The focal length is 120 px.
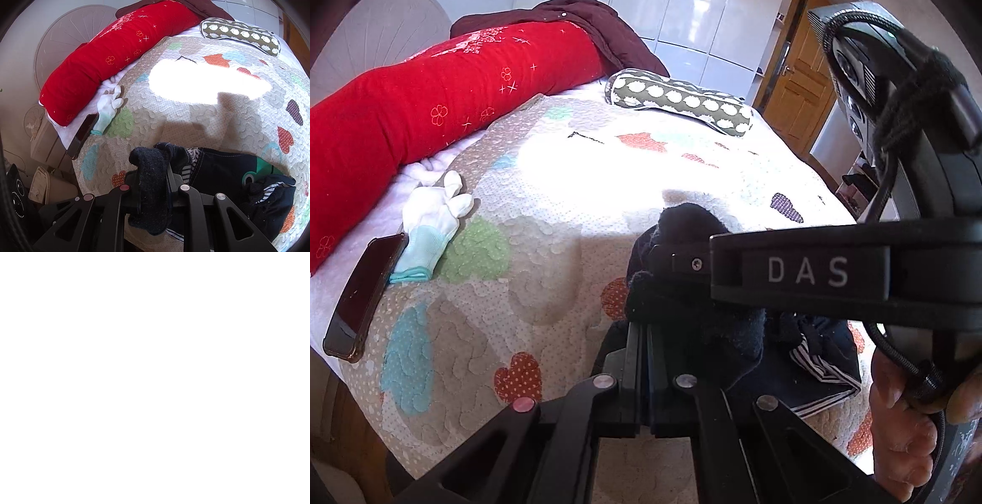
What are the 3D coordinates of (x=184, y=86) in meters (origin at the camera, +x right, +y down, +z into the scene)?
(0.082, -0.120, 0.284)

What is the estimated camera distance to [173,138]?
234 mm

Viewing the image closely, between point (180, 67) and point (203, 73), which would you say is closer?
point (203, 73)

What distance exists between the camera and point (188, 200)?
6.5 centimetres

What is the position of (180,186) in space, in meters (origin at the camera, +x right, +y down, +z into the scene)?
(0.020, 0.038, 0.079)

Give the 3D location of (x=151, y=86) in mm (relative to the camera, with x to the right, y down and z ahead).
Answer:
(-5, -131, 318)

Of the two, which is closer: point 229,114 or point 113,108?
point 229,114

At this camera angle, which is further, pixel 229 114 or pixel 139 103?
pixel 139 103

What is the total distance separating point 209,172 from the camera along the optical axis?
0.513 feet

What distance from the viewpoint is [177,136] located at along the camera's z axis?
0.759 ft

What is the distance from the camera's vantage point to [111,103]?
31.4 centimetres

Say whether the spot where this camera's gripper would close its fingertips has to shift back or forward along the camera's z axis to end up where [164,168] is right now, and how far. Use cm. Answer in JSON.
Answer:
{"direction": "back", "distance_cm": 3.0}

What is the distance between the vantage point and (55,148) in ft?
2.410

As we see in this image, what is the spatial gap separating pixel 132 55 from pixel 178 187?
0.509m

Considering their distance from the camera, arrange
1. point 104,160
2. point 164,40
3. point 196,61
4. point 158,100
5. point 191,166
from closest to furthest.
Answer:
point 191,166 → point 104,160 → point 158,100 → point 196,61 → point 164,40

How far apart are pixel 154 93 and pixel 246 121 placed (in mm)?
235

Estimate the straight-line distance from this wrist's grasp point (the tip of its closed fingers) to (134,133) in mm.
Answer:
152

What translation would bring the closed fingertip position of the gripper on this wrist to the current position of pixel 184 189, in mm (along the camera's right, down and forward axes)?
(21, 2, -54)

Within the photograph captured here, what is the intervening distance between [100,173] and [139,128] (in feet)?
0.466

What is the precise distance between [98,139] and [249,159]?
343mm

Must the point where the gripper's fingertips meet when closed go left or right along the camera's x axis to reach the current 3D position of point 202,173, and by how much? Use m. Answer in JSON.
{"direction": "right", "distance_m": 0.073}

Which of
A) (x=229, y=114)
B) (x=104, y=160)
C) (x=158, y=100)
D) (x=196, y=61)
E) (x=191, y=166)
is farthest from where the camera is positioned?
(x=196, y=61)

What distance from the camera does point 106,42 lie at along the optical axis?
0.331 m

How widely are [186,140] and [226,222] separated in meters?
0.184

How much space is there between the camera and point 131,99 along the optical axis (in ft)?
1.056

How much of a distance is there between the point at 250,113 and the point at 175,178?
226 mm

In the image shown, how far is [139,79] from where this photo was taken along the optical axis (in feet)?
1.177
